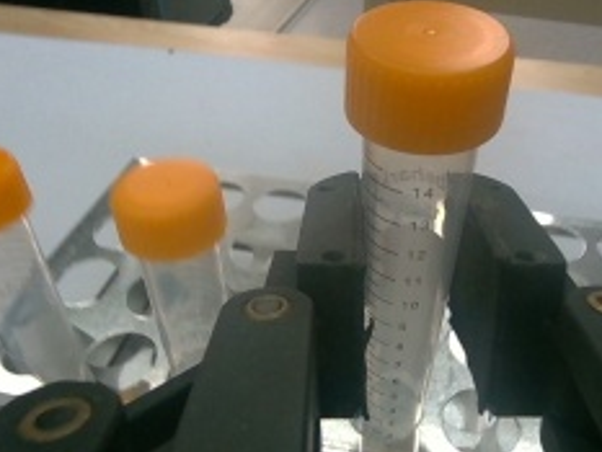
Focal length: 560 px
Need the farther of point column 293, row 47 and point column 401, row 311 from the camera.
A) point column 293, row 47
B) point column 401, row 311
A
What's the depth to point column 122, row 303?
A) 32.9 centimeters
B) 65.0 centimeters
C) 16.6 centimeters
C
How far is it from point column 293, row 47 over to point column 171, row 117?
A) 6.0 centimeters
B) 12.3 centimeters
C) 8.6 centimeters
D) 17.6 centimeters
D
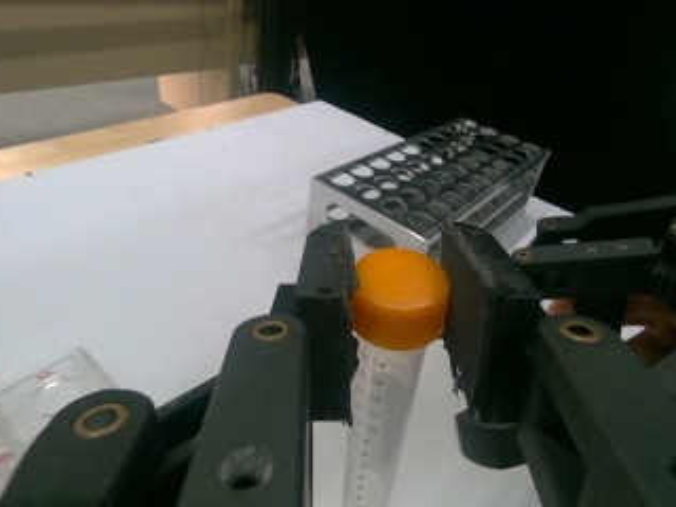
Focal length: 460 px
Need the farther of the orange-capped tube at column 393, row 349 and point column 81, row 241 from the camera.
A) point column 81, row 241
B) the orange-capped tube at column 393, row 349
A
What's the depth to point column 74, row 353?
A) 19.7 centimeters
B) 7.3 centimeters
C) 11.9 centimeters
A
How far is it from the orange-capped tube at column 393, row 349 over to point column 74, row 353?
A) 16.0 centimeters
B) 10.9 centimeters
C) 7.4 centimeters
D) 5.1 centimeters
A
